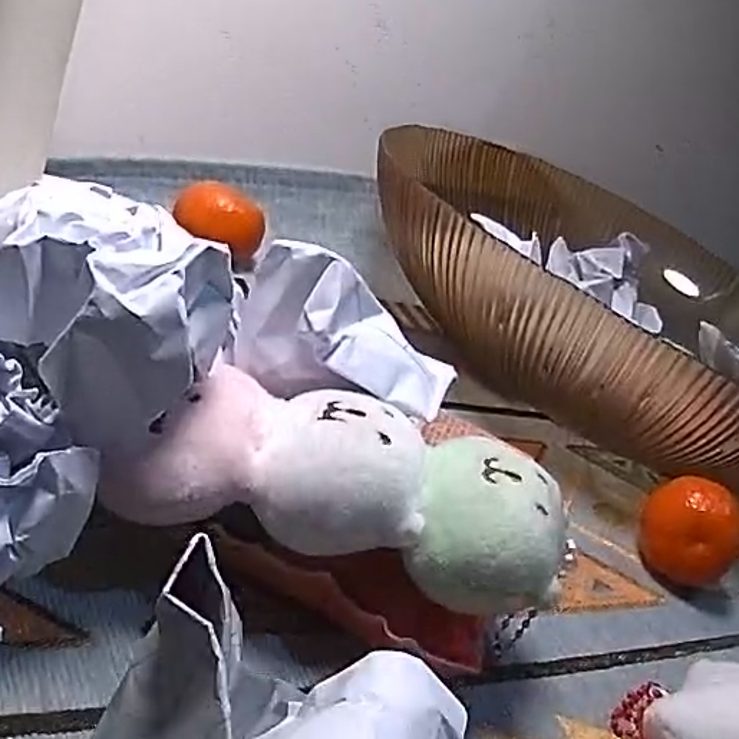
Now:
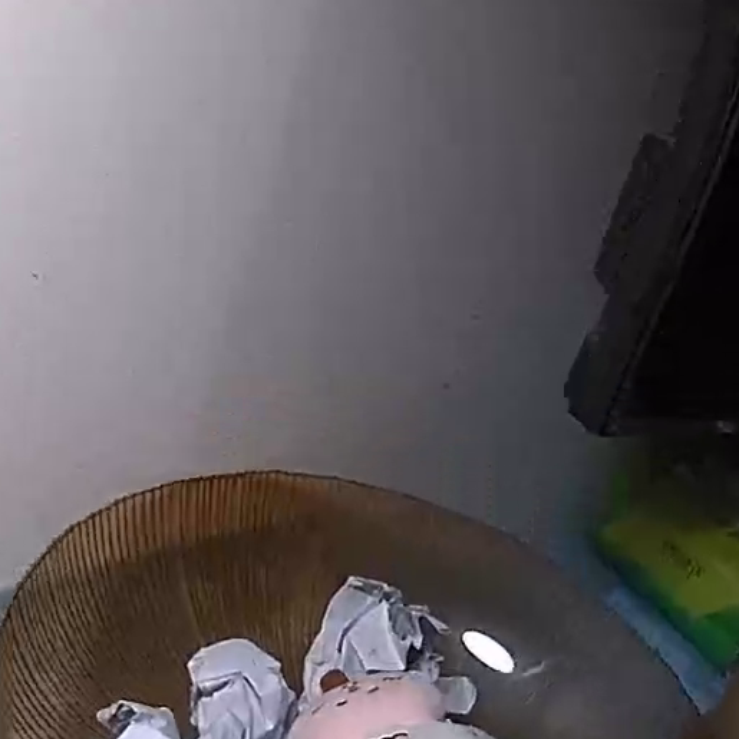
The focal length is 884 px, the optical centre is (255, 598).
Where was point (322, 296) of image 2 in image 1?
[589, 41]
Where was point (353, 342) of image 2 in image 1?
[603, 84]
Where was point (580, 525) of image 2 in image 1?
hidden
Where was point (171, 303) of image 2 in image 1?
[499, 7]
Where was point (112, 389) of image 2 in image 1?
[452, 51]
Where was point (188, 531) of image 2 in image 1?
[476, 180]
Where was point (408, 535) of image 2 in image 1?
[628, 231]
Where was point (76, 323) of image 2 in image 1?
out of view
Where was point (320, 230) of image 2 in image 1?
out of view
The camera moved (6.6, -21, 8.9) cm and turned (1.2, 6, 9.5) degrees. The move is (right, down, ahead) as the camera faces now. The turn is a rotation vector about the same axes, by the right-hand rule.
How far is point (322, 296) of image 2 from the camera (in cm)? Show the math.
Match in image 1: (589, 41)
Lens distortion: too large to triangulate
Depth by eye ≈ 33.2 cm
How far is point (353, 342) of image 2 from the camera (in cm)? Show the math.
Match in image 1: (603, 84)
Lens distortion: too large to triangulate
Depth by eye ≈ 35.7 cm
